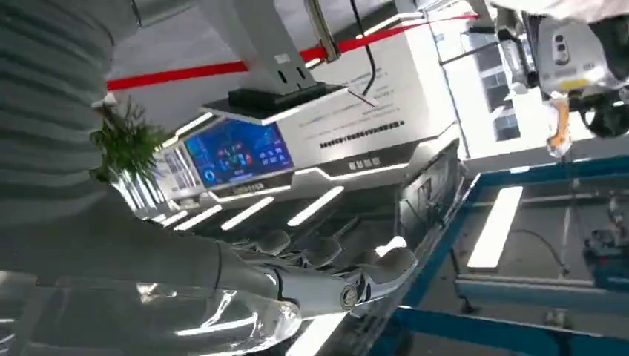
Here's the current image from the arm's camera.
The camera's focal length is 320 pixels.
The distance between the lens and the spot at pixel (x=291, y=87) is 961 mm.
